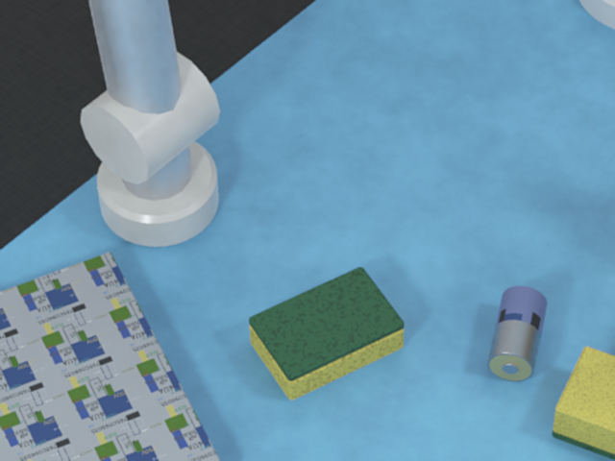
depth of the battery @ (517,333)
Roughly is fine.
Answer: 1.4 meters.
how far apart the battery @ (517,333) and the point at (30,219)
Roughly is fine.
Answer: 1.2 meters.
How much deeper does the point at (208,65) sit in the image than the point at (325,315)? Roughly is fine.
Answer: 1.3 meters.
Looking at this photo, what's the depth of the point at (30,219)? Roughly is fine.
Answer: 2.5 meters.
Order the point at (206,63) and the sponge @ (326,332) by distance to the camera: which is closest?
Answer: The sponge @ (326,332).
Distance of the point at (87,165) from the lens? Roughly is fine.
Answer: 2.6 meters.
How far is the point at (68,389) from where the picture was taken? Roughly is fine.
Answer: 1.4 meters.
If you stretched a string from the point at (87,165) straight to the point at (325,315), how long would it be? Roughly is fine.
Answer: 1.2 meters.
